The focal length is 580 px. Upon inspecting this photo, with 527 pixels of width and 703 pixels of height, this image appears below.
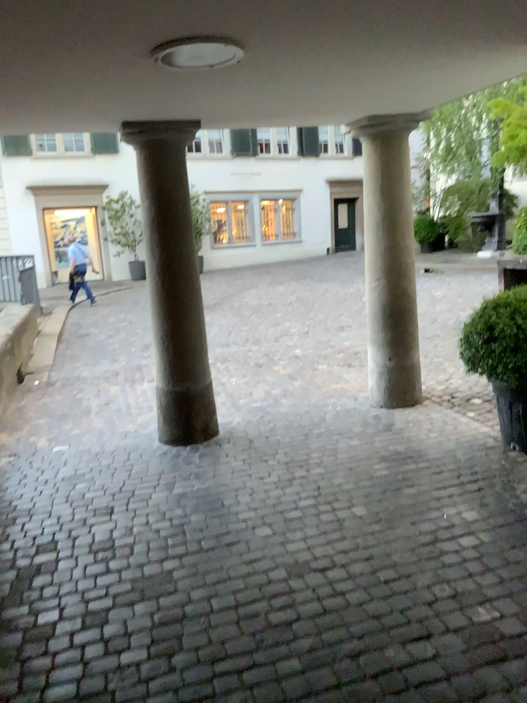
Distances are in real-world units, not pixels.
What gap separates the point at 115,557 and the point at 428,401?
9.72 ft

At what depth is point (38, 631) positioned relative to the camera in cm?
227

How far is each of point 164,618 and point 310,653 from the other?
0.61 meters

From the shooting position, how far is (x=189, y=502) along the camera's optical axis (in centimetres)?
329

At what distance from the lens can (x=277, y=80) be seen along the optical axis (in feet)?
8.79

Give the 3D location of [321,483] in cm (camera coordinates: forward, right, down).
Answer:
(340, 34, 81)

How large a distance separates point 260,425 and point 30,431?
194cm

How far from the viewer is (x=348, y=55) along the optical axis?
2410mm

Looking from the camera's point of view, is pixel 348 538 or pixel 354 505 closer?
pixel 348 538

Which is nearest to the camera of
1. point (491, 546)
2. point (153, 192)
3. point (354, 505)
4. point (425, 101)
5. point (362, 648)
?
point (362, 648)

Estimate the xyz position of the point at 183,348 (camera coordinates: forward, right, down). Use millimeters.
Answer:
(4102, -550, 35)

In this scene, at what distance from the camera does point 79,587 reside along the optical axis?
8.35 ft

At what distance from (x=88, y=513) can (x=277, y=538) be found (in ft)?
3.74

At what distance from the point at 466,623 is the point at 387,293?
2765mm

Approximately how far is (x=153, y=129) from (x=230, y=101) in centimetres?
79

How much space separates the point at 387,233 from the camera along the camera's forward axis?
14.5ft

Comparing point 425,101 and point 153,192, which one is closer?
point 425,101

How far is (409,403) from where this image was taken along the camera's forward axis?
4648 millimetres

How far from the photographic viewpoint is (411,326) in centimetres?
458

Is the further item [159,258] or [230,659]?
[159,258]

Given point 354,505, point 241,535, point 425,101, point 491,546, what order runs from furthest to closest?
point 425,101, point 354,505, point 241,535, point 491,546

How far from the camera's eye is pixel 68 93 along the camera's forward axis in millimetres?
2697

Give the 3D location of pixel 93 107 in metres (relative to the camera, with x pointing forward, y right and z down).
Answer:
(2.99, -0.86, -1.21)
